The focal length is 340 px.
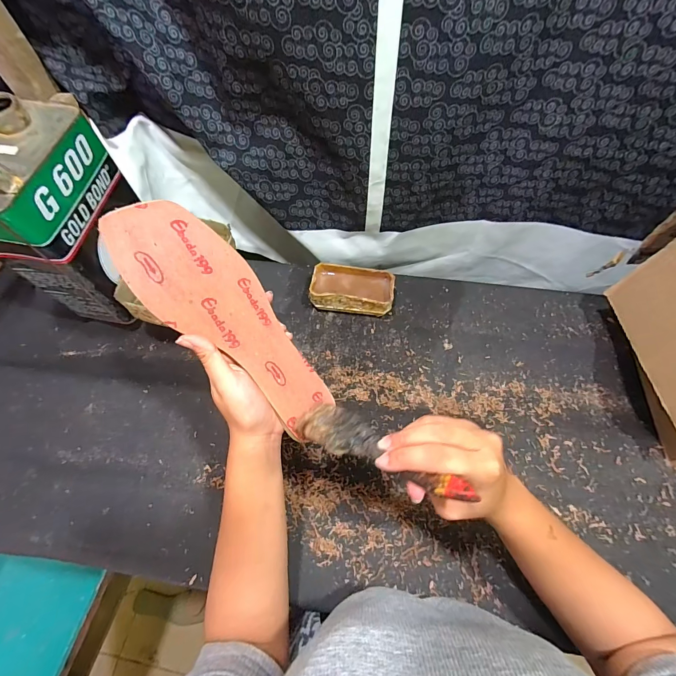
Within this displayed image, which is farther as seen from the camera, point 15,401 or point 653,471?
point 15,401

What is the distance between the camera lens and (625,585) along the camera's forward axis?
0.974 ft

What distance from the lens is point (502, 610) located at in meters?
0.362

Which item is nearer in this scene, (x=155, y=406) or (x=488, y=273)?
(x=155, y=406)

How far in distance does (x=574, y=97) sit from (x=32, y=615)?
1213 mm

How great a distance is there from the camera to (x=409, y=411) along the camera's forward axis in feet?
1.560

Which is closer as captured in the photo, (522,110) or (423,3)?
(423,3)

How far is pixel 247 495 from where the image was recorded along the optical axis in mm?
296

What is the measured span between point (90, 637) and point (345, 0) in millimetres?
1354

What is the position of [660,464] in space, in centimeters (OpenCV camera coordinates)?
(41.3, 16.2, 43.5)

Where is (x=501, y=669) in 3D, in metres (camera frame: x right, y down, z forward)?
(0.100, 0.203, 0.208)

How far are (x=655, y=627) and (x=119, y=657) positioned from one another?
1404 mm

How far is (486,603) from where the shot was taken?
0.365 meters

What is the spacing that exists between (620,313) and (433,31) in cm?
44.3

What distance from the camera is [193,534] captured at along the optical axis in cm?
39.9

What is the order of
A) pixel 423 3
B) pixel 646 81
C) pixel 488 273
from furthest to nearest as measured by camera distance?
1. pixel 488 273
2. pixel 646 81
3. pixel 423 3

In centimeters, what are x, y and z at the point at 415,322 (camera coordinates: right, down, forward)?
(12.2, -2.5, 53.6)

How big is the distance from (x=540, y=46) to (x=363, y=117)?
9.53 inches

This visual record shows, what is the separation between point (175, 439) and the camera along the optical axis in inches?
17.90

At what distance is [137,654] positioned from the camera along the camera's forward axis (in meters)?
1.062

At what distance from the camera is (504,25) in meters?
0.417

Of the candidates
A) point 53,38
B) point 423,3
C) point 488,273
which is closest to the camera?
point 423,3

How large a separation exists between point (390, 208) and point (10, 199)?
1.739 ft
